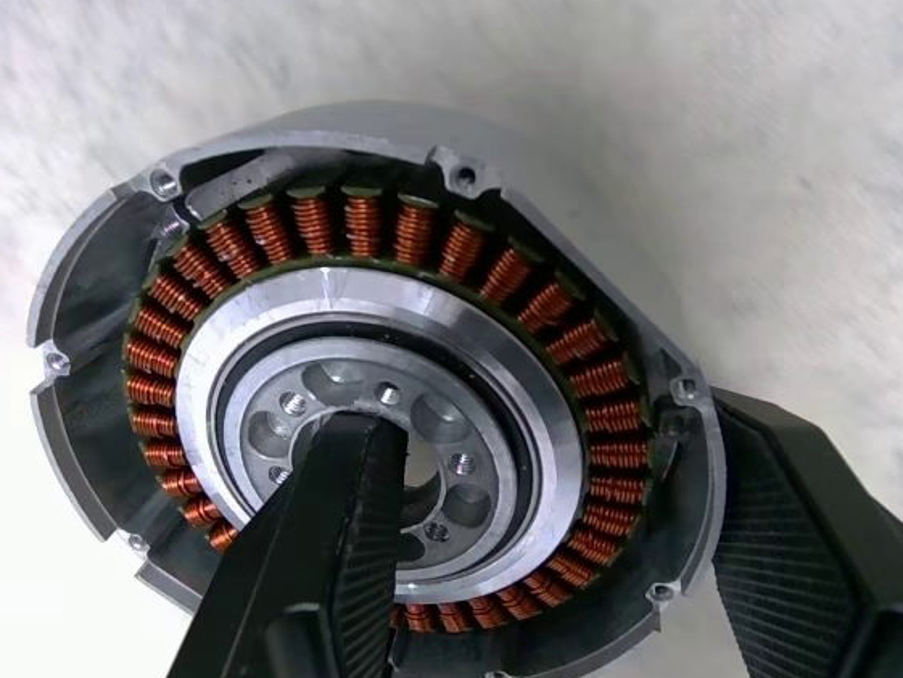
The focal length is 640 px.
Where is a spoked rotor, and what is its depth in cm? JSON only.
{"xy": [362, 231], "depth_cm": 7.5}
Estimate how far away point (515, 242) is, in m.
0.071
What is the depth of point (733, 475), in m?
0.085
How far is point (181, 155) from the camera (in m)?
0.075
